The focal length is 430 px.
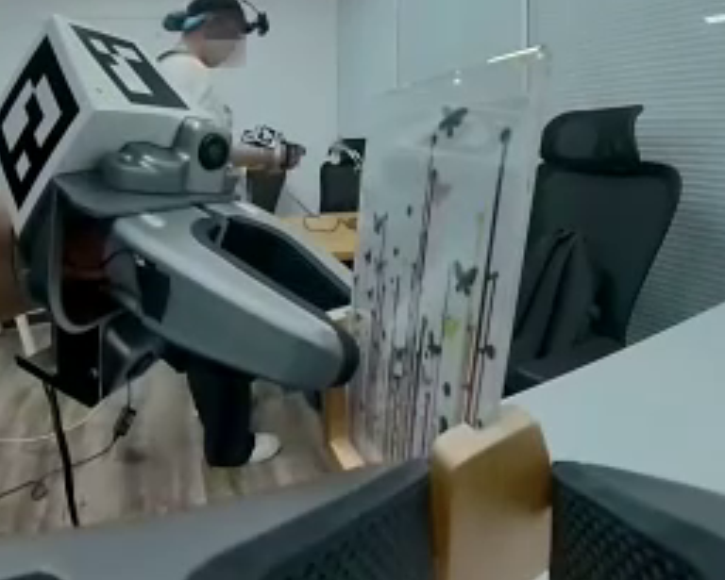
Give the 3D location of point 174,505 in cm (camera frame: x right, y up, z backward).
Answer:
(-66.3, -71.3, -141.1)

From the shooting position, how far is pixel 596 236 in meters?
0.948

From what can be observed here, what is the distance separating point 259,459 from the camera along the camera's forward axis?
1607mm

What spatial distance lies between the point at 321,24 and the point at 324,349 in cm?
393.0

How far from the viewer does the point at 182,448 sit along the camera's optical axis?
1718 millimetres

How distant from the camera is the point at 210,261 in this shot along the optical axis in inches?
6.49

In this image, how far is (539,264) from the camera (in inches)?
38.51

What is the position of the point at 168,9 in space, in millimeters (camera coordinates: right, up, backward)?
(-1613, 2064, -2972)

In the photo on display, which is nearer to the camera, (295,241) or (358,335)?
(358,335)

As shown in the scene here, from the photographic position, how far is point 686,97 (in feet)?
2.758

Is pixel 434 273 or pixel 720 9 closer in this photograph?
pixel 434 273

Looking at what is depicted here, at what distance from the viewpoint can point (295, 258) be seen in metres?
0.221

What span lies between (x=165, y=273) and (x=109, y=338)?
2.52 inches

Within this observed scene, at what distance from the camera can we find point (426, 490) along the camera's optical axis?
0.344ft

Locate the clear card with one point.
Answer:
(431, 264)

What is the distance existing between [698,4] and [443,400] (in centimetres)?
128.8

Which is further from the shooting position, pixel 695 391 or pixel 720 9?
pixel 720 9

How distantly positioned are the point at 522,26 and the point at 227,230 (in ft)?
5.449
